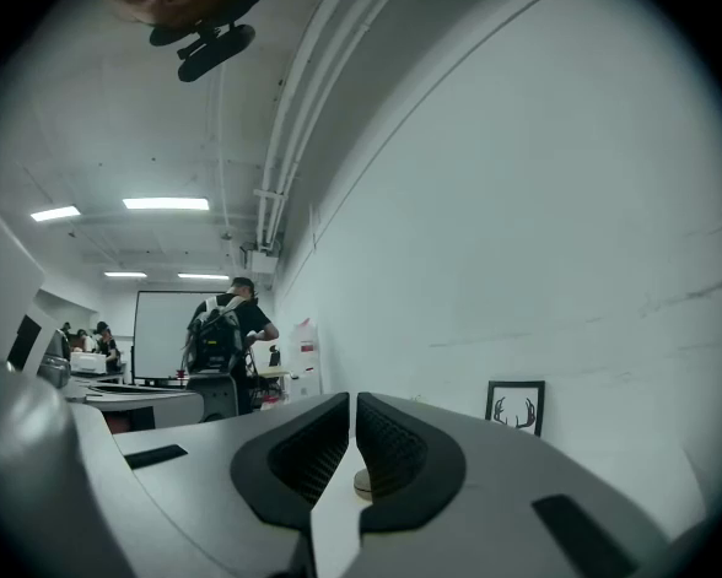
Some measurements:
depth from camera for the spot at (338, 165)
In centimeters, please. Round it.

147 centimeters

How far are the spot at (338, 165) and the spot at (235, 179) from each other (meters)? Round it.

1.81 meters

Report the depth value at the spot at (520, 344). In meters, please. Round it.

0.40 meters

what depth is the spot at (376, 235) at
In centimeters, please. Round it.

99 centimeters

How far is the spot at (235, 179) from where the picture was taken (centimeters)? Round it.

216 centimeters

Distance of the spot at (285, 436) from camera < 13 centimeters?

Yes

